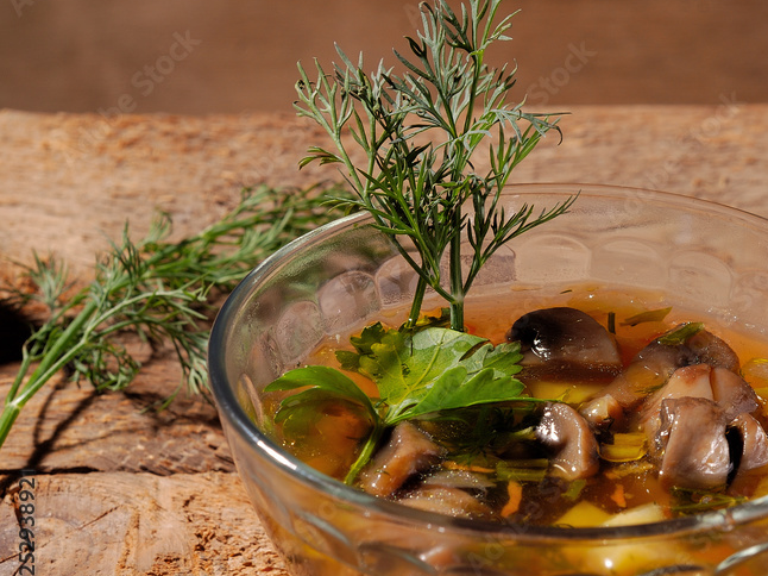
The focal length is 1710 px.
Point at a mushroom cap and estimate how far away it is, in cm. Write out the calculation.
Pixel: (565, 345)
Edge pixels: (509, 330), (622, 362)
Size in the image = sqrt((622 - 509)^2 + (362 - 330)^2) = 117 px
Real size: about 2.4 cm
Depth = focal length * real size / size in the image = 1710 * 2.4 / 117 = 35.1 cm
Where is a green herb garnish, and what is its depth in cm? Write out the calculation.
Pixel: (402, 380)
Edge pixels: (266, 389), (518, 361)
Size in the image = sqrt((518 - 266)^2 + (389 - 361)^2) = 254 px
Real size: about 4.8 cm
Depth = focal length * real size / size in the image = 1710 * 4.8 / 254 = 32.3 cm
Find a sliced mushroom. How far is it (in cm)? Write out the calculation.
Pixel: (658, 371)
Edge pixels: (583, 409), (724, 340)
Size in the image = sqrt((724 - 583)^2 + (409 - 340)^2) = 157 px
Real size: about 3.2 cm
Depth = focal length * real size / size in the image = 1710 * 3.2 / 157 = 34.9 cm
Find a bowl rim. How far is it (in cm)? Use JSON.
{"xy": [574, 534], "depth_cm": 26.8}
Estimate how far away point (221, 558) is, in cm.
36.8
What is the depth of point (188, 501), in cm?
38.5
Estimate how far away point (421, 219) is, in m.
0.334
